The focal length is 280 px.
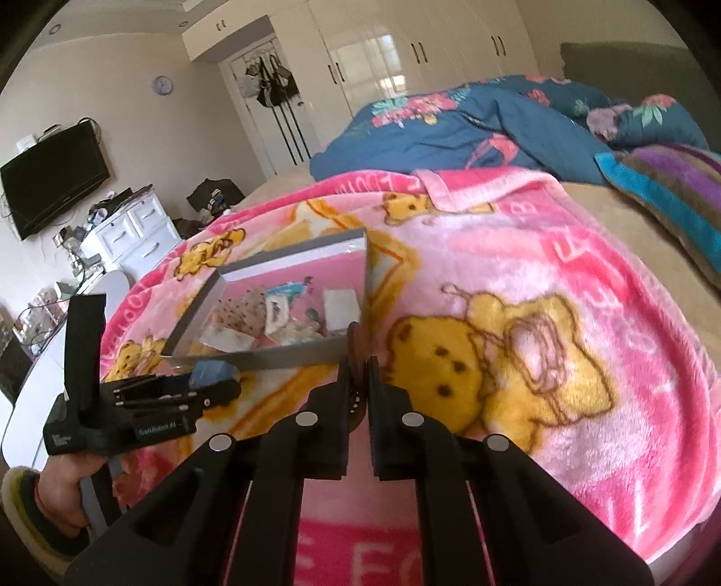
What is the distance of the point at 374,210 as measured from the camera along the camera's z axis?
51.5 centimetres

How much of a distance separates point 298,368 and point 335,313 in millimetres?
73

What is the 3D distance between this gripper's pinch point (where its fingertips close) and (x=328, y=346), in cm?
13.9

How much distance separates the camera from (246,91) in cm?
245.2

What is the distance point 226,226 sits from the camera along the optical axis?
76.3 centimetres

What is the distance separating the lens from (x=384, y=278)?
0.364 meters

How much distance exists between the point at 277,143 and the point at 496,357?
3.587 metres

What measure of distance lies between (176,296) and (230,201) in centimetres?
182.8

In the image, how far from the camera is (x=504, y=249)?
1.038ft

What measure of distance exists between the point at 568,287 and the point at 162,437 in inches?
15.51

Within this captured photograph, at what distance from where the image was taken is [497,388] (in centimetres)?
18.8

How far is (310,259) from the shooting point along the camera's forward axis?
46.2cm

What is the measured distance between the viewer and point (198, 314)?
416mm

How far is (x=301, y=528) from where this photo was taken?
14.8 centimetres

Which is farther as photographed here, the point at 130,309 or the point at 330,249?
the point at 130,309

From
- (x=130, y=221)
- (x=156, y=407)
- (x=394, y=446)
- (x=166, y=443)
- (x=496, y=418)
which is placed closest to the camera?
(x=394, y=446)

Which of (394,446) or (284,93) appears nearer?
(394,446)

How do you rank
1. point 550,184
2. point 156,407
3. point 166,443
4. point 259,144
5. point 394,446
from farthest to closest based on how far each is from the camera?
point 259,144, point 550,184, point 166,443, point 156,407, point 394,446

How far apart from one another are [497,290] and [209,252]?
0.674 m

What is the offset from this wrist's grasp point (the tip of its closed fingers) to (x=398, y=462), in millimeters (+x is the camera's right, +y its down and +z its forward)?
(9, 6, -69)

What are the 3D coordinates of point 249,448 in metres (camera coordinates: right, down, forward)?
(-0.029, 0.041, 0.062)

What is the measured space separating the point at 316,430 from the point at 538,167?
0.658 metres

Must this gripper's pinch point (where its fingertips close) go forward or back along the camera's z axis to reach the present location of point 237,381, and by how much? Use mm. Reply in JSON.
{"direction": "forward", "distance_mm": 87}

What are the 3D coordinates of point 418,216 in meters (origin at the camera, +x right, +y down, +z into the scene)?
(0.104, -0.137, 0.457)

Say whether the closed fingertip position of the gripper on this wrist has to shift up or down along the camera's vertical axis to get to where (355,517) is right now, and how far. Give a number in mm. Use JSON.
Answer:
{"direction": "down", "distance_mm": 119}

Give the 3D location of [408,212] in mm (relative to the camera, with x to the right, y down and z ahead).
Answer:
(91, -153, 486)

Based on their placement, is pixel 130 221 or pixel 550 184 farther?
pixel 130 221
